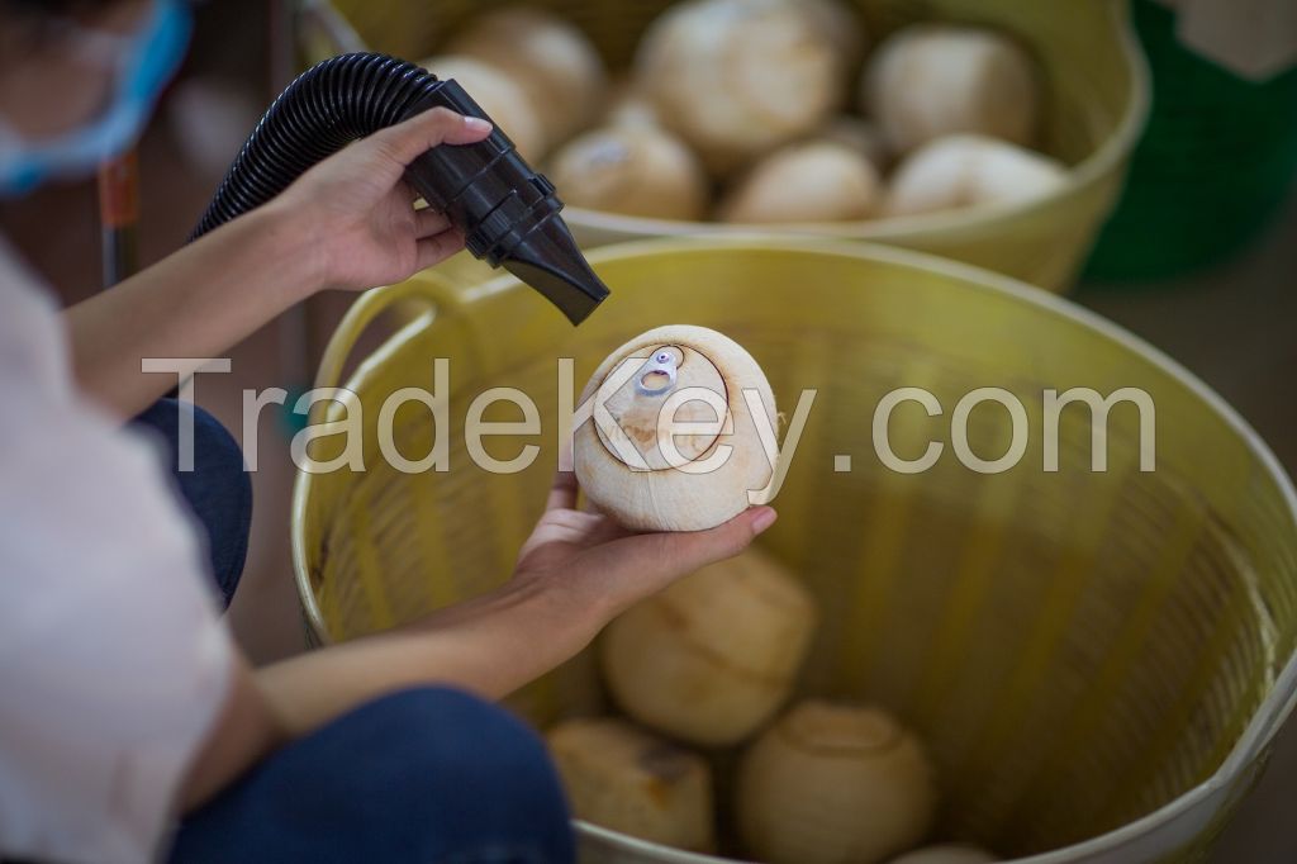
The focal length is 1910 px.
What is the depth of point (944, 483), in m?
1.186
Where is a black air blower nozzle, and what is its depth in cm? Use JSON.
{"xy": [438, 174], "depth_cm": 93.5}
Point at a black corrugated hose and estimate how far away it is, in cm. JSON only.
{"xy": [317, 126], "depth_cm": 98.4}
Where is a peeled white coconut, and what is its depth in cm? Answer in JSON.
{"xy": [712, 650], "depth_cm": 113.9}
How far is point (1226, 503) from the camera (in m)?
1.052
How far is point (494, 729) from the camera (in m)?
0.789
